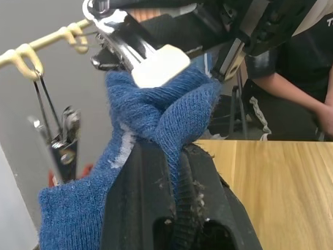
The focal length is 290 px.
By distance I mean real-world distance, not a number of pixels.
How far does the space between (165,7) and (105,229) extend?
7.9 centimetres

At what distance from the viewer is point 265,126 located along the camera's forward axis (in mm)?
1036

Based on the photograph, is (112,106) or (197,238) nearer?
(197,238)

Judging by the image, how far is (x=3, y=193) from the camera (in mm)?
885

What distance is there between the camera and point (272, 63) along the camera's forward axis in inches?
37.03

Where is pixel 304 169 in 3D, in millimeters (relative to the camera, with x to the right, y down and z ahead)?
(205, 67, 449)

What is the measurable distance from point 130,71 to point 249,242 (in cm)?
7.9

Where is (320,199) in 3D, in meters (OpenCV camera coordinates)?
(0.198, 0.097, 0.391)

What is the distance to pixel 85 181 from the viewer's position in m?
0.10

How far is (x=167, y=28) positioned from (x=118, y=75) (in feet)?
0.11

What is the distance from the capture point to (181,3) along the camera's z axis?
107 mm

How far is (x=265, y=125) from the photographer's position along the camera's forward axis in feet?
3.40

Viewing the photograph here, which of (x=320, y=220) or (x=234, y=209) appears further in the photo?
(x=320, y=220)

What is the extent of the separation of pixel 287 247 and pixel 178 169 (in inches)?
11.94

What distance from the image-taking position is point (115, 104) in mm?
100

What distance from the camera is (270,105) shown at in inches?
39.82

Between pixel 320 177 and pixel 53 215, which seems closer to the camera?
pixel 53 215

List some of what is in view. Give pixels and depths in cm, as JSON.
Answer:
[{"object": "cream-padded metal clip", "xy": [158, 66], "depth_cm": 11.8}, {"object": "person", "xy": [301, 87], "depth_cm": 99.7}]
